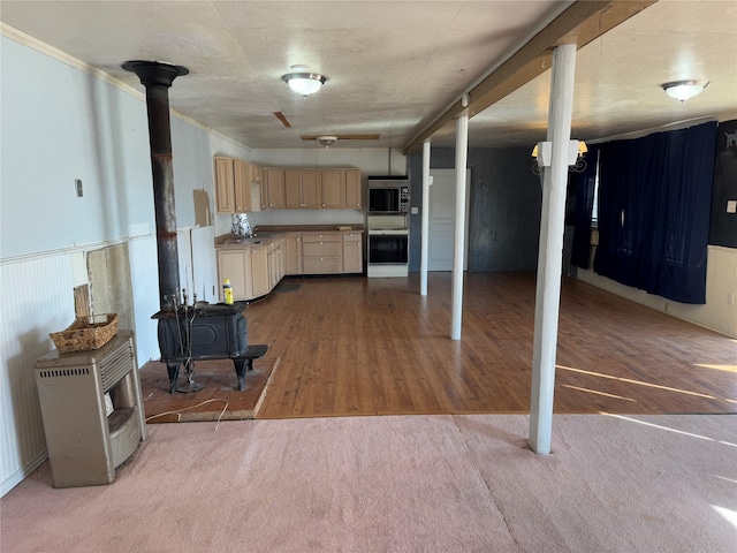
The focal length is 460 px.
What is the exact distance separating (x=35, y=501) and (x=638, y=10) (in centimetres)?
364

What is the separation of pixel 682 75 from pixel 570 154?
1.86 metres

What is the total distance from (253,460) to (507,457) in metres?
1.46

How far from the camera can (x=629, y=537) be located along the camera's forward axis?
203 centimetres

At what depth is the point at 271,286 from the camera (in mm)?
7027

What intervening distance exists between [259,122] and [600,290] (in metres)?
5.74

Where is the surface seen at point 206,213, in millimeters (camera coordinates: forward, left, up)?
(5777, 2049, 795)

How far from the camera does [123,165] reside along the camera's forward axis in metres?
3.62

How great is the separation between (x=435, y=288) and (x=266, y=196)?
3.51 meters

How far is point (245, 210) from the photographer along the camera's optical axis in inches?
272

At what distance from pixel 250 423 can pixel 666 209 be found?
5584 mm

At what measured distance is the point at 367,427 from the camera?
117 inches

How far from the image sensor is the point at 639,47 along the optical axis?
2857 mm

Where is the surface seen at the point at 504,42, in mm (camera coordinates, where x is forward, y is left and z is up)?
(2730, -817, 1402)

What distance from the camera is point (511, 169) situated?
884 cm

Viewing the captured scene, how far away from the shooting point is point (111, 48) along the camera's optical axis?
110 inches

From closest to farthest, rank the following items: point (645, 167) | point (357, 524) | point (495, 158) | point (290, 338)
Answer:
1. point (357, 524)
2. point (290, 338)
3. point (645, 167)
4. point (495, 158)

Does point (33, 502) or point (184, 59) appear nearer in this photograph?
point (33, 502)

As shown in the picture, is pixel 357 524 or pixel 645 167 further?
pixel 645 167

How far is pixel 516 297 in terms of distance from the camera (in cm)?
685

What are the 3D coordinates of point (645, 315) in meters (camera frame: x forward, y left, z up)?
(5.87, -3.56, -0.50)

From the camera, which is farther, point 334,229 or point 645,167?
point 334,229

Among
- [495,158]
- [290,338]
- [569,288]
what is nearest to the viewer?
[290,338]
